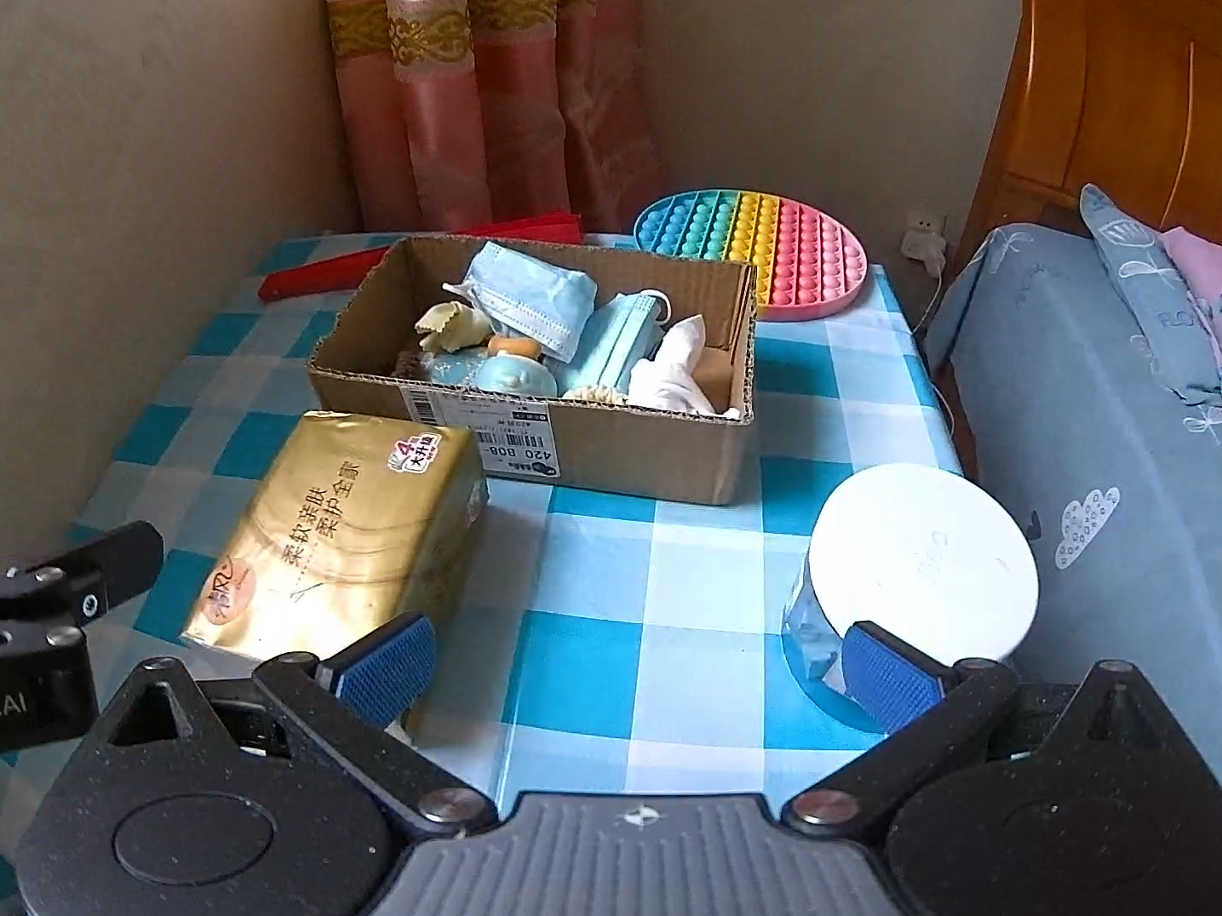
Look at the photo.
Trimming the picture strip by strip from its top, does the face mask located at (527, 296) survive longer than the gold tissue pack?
no
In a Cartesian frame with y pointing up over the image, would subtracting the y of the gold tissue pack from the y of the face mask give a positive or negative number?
positive
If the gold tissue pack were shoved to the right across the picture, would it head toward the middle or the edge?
the middle
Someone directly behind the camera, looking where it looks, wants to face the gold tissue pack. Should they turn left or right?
left
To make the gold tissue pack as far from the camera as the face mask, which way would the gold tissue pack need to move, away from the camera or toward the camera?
away from the camera
